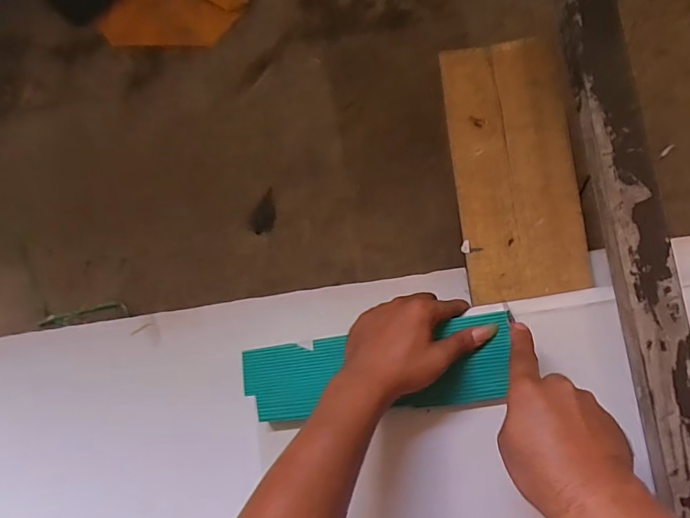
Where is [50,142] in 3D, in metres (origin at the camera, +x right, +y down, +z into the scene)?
(-0.405, -0.161, 0.708)

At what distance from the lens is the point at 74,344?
0.609m

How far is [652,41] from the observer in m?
0.541

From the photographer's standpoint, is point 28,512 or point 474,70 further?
point 28,512

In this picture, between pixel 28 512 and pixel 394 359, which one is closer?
pixel 394 359

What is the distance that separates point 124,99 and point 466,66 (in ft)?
1.583

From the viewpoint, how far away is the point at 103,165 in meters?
0.699

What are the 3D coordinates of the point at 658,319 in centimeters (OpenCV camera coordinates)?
(29.4, 5.7, 41.4)

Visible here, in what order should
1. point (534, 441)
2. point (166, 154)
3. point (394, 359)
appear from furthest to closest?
1. point (166, 154)
2. point (394, 359)
3. point (534, 441)

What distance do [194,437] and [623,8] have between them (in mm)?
803

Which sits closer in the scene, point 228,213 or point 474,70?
point 474,70

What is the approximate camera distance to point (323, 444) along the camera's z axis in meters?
0.369

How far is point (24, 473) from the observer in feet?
2.145

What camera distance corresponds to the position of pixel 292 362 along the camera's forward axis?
1.712ft

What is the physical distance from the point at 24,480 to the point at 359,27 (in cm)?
73.2

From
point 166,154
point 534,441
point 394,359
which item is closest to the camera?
point 534,441

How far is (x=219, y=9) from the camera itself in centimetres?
68.9

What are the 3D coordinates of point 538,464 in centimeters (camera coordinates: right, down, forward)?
(13.4, 14.2, 31.4)

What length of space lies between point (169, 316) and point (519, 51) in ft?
1.650

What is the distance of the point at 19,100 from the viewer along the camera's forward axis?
736 millimetres

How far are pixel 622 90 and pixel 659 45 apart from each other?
180 mm

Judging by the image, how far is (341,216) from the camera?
0.623m

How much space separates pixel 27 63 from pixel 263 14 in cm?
35.5
